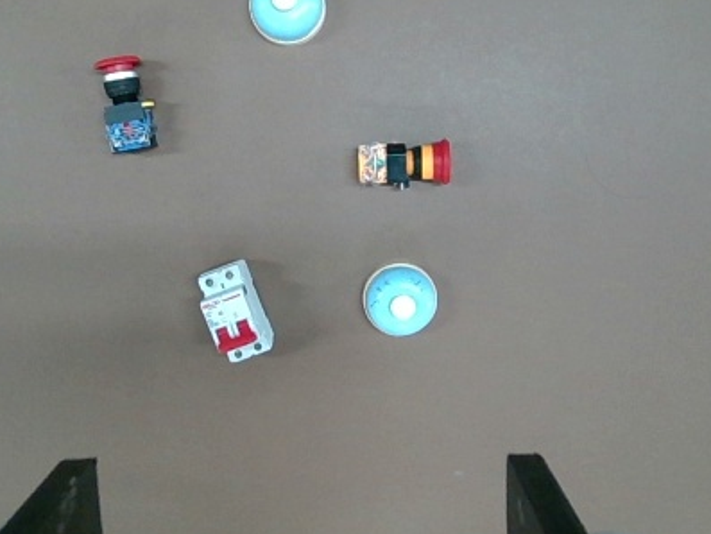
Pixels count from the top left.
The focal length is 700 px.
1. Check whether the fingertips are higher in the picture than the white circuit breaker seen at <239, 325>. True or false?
False.
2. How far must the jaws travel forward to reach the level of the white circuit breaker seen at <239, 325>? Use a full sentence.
The gripper's remaining advance to be level with the white circuit breaker seen at <239, 325> is 379mm.
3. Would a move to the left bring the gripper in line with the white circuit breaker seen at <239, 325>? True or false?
true
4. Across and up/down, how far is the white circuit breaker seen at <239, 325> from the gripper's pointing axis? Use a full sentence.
It's 72mm to the left and 71mm down in the gripper's frame.
